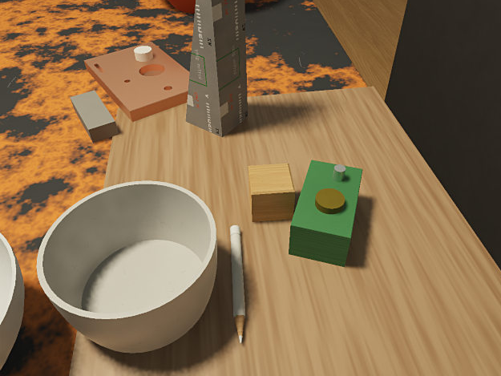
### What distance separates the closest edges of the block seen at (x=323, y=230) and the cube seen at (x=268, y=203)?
0.004 m

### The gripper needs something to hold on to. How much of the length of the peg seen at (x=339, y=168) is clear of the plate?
0.011 m

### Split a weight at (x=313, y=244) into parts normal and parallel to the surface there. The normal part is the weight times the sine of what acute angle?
0°

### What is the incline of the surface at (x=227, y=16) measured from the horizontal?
90°

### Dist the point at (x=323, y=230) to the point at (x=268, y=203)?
0.056 m

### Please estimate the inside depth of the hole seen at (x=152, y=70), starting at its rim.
0.009 m

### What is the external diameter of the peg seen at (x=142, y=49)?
0.022 m

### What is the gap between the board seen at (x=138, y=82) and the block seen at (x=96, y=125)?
0.016 m

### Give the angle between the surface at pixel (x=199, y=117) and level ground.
90°

